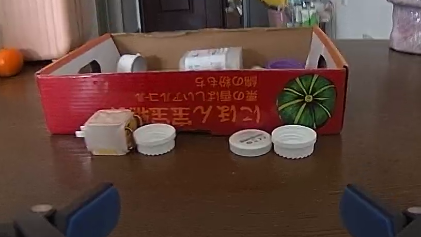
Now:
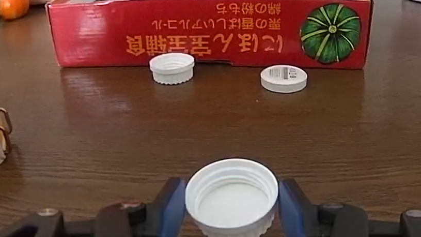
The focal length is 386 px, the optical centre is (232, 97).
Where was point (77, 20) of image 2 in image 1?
[64, 91]
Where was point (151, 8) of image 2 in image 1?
[133, 81]
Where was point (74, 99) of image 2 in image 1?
[62, 167]
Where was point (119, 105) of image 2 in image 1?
[104, 176]
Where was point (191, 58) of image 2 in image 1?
[172, 129]
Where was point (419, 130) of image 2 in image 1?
[390, 199]
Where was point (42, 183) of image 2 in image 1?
out of view
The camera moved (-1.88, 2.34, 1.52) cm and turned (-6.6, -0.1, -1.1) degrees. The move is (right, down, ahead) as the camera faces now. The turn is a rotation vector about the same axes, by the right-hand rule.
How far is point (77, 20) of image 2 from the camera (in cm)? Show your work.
Same point in image 1: (64, 91)
Lens distortion: too large to triangulate
Depth ≈ 35.3 cm
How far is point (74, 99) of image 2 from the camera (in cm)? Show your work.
Same point in image 1: (62, 167)
Lens distortion: too large to triangulate
Depth ≈ 31.7 cm
